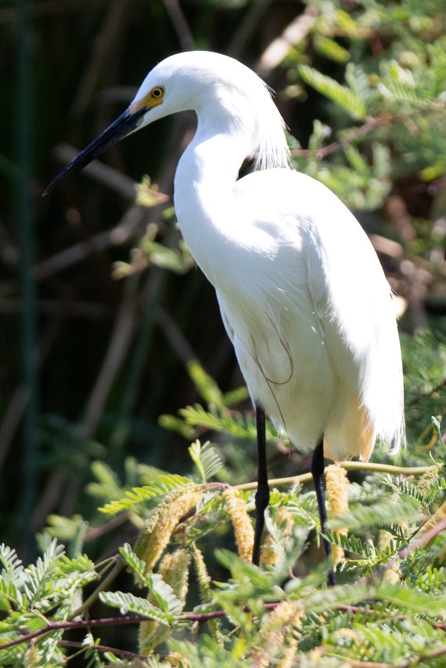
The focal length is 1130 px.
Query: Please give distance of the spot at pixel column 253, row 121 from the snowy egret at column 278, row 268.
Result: Best guess: 111 mm.
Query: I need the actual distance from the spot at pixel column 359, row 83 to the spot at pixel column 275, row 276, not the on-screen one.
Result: About 267 mm apart.
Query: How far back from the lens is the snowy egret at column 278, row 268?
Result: Roughly 847 mm.
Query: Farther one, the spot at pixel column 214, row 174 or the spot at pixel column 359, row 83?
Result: Probably the spot at pixel column 359, row 83.
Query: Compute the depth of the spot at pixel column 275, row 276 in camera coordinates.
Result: About 847 mm from the camera.
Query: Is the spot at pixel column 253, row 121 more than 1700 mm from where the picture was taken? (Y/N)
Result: N
